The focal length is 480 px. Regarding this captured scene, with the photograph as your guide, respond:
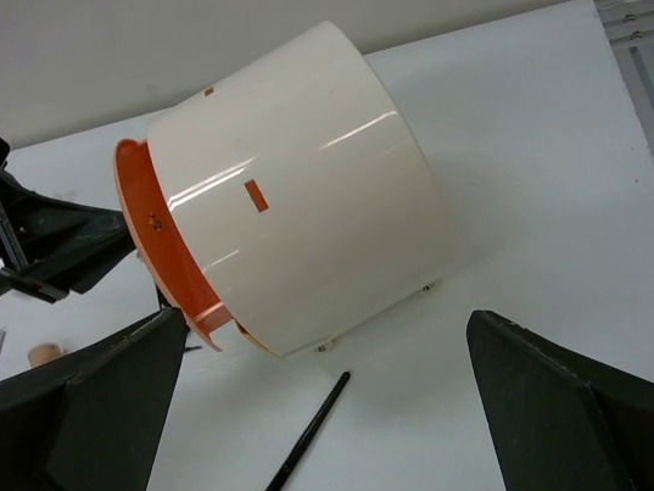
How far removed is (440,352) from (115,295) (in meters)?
0.424

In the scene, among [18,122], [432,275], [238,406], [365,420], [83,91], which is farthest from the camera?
[18,122]

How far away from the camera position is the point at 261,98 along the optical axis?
1.096 feet

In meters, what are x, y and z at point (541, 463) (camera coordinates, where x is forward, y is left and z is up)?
(0.098, -0.044, -0.045)

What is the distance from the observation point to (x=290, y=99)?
1.071 ft

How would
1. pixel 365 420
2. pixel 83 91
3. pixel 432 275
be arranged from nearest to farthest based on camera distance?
pixel 432 275, pixel 365 420, pixel 83 91

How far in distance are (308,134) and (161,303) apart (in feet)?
1.209

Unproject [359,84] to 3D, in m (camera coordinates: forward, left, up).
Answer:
(0.318, -0.022, 0.106)

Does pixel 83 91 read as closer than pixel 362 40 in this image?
No

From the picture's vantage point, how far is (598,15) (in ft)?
1.908

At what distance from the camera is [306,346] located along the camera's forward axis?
37.0cm

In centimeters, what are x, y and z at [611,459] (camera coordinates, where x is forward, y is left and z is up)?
(7.3, -4.4, -3.3)

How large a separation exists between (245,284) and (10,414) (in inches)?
9.60

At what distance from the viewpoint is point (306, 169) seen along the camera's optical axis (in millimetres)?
311

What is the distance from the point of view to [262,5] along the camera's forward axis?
61.4 cm

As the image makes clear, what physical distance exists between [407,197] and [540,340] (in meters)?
0.216

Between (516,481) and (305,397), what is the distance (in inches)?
15.58

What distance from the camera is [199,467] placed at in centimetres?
49.1

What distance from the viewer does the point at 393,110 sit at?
1.015 ft

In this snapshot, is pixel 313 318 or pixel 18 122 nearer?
pixel 313 318

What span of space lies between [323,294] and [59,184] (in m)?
0.621

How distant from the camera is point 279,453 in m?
0.471
